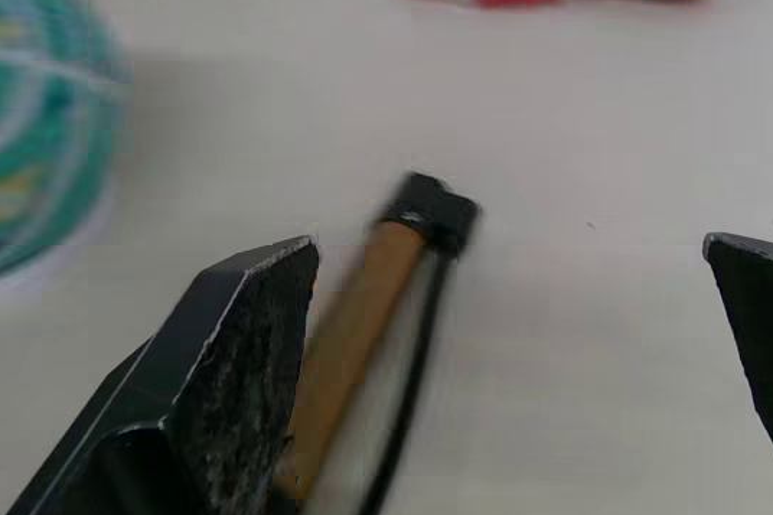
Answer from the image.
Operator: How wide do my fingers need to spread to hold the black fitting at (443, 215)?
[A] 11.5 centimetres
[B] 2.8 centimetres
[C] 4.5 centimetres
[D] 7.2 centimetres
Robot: [C]
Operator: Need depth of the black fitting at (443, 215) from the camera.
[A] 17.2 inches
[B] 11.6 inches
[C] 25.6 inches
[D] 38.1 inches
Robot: [B]
